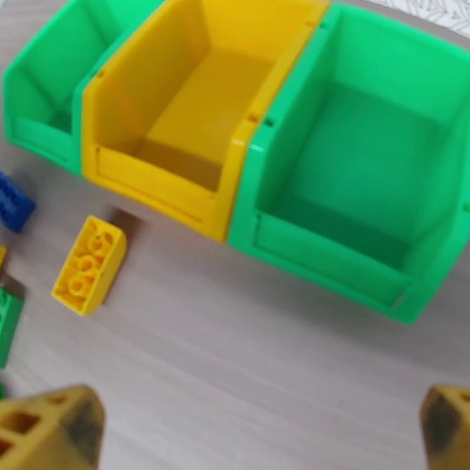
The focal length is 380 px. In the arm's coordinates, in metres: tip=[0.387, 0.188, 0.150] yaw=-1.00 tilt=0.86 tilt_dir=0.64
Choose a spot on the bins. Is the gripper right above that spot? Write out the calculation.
Bins: pixel (332, 262)
Spot straight below the gripper: (288, 390)
Error right in the image ~ 0.026 m
Error up in the image ~ 0.070 m
Image right, in the arm's axes = (cos(yaw), sin(yaw)) = (cos(-1.00), sin(-1.00)) = (0.540, -0.841)
Image up, in the arm's axes = (-sin(yaw), cos(yaw)) = (0.841, 0.540)
Move = error right * image right + error up * image up = 0.026 * (0.540, -0.841) + 0.070 * (0.841, 0.540) = (0.073, 0.016) m
Goal = tip + move = (0.387, 0.188) + (0.073, 0.016) = (0.460, 0.204) m
Length of the move = sqrt(0.073**2 + 0.016**2) = 0.075 m
Lined up (within 0.02 m)? 0.075 >= 0.02, so no
